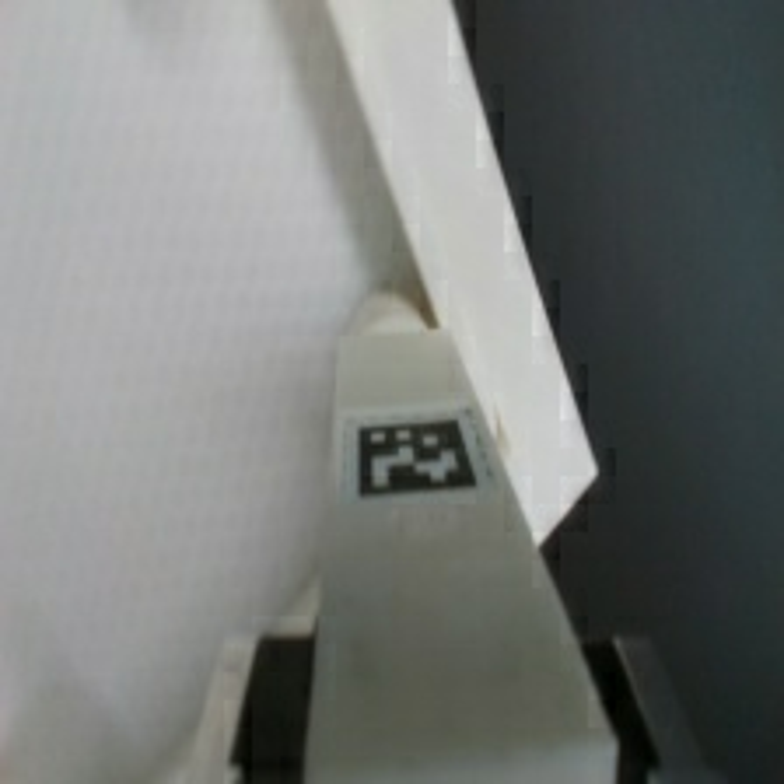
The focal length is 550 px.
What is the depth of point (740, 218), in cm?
19.1
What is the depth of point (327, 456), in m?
0.186
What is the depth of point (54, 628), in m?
0.184
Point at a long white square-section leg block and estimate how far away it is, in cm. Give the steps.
Position in the image: (411, 68)
Edges: (422, 275), (521, 242)
Apparent span = sqrt((521 - 422)^2 + (275 - 242)^2) = 104 px
True span ≈ 2.9 cm
Depth = focal length * true span / apparent span = 550 * 2.9 / 104 = 15.3 cm
